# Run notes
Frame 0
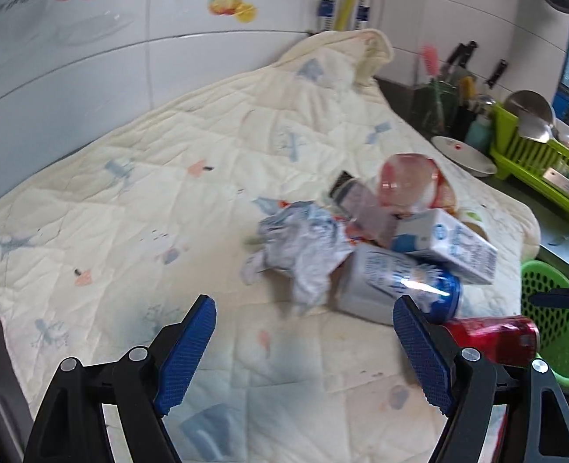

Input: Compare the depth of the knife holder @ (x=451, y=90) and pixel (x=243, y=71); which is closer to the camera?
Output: Pixel (x=243, y=71).
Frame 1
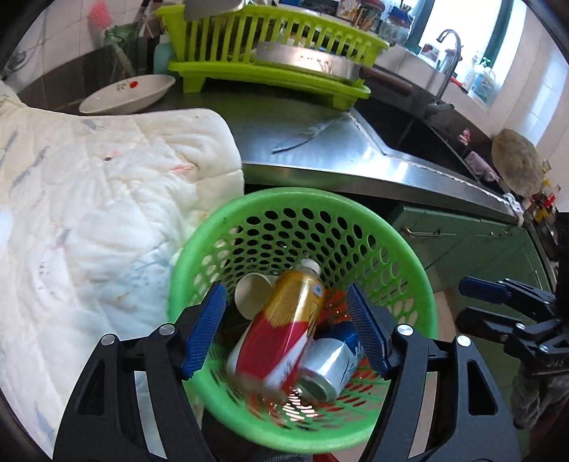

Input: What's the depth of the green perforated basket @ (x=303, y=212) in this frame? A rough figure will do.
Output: 11 inches.
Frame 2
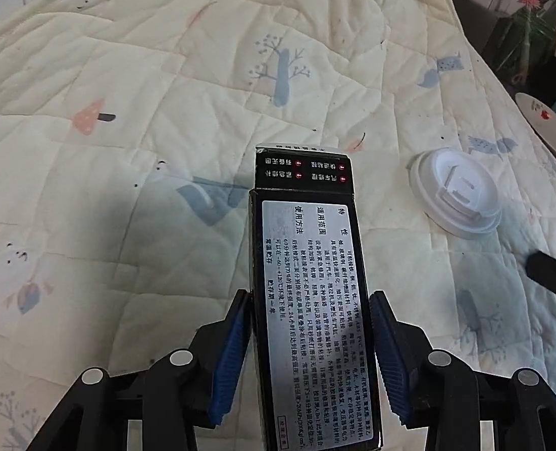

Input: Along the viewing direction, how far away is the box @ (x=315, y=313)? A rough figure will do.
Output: 4 inches.
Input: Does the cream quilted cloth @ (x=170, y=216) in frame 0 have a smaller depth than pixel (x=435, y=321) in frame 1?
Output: No.
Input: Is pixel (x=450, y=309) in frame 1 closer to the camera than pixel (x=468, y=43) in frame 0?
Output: No.
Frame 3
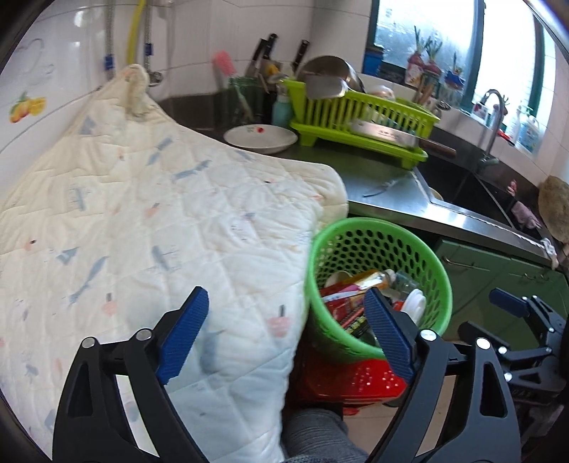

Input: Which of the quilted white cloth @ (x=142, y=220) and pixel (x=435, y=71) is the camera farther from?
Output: Pixel (x=435, y=71).
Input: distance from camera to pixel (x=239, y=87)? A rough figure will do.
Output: 23 inches.
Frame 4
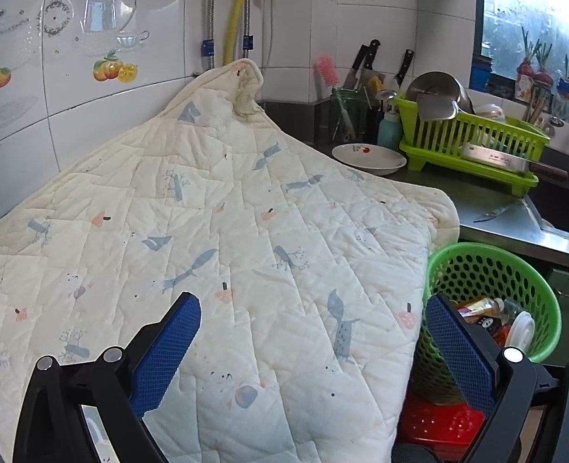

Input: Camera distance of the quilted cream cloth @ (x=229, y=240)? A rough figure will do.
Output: 16 inches.
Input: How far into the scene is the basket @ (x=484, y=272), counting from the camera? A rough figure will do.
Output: 18 inches.
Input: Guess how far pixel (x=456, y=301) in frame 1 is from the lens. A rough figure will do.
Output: 40 inches.
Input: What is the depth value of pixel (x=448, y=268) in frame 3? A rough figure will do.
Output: 18 inches.
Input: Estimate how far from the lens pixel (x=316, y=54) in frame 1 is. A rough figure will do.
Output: 11 inches.
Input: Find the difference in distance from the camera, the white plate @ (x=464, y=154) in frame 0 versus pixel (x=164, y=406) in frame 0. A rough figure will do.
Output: 20 inches.
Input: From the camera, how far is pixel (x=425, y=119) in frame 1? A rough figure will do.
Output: 26 inches.
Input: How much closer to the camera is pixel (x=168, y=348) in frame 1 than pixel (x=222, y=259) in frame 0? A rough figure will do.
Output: 9 inches.
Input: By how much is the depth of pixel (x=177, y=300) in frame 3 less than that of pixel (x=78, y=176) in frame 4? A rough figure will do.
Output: 6 inches.
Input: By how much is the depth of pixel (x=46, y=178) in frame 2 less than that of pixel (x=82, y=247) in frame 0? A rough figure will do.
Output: 3 inches.
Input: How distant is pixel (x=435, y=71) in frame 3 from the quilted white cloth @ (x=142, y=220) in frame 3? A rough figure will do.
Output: 42 inches.
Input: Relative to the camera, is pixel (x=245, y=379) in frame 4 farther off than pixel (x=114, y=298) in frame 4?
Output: No.
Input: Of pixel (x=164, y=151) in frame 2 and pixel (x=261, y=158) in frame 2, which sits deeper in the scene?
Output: Pixel (x=164, y=151) in frame 2.
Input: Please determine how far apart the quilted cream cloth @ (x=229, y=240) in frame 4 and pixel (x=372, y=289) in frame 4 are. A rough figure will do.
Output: 8 inches.
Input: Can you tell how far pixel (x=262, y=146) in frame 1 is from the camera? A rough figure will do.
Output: 10 inches.
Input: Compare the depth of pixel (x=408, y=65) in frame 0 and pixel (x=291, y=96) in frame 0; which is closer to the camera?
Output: Pixel (x=291, y=96) in frame 0.
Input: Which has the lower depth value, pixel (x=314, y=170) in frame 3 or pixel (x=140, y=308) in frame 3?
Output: Pixel (x=140, y=308) in frame 3.
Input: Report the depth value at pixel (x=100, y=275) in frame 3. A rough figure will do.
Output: 9 inches.
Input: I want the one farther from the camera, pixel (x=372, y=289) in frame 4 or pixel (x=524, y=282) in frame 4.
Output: Pixel (x=524, y=282) in frame 4.
